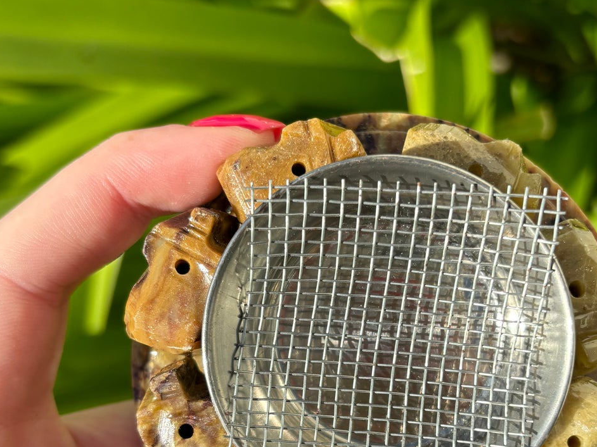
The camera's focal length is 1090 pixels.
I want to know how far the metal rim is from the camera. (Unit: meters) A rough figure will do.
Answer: 0.19m
